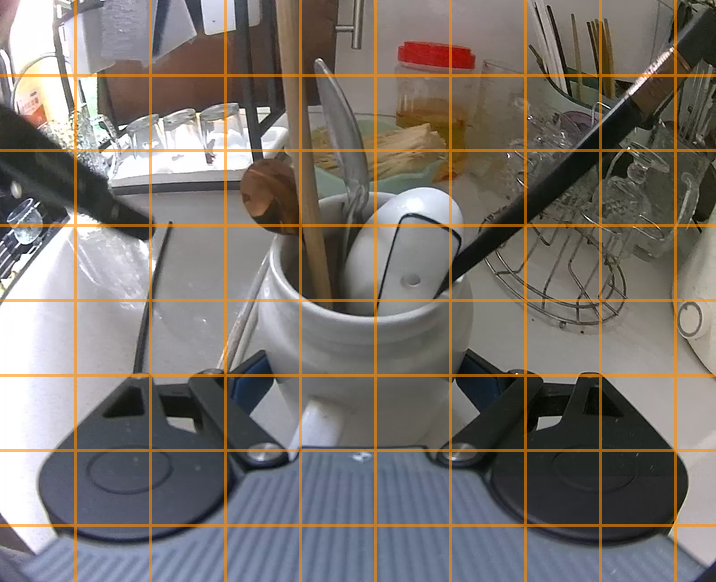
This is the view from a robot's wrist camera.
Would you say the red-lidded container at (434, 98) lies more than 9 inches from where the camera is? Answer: Yes.
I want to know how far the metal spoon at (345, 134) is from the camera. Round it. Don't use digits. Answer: Four inches.
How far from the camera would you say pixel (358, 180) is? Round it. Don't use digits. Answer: Four inches.
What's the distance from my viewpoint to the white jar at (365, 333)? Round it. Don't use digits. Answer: Three inches.
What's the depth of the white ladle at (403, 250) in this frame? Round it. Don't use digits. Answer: Three inches.
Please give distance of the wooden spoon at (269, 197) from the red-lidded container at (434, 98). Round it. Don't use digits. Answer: Twelve inches.
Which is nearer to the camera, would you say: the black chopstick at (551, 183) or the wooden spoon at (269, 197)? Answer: The black chopstick.
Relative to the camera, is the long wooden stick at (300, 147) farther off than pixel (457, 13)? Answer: No.
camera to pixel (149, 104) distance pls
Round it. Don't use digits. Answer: Fourteen inches.
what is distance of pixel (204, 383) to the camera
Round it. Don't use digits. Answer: Three inches.
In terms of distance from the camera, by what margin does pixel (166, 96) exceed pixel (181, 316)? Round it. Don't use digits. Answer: Five inches.
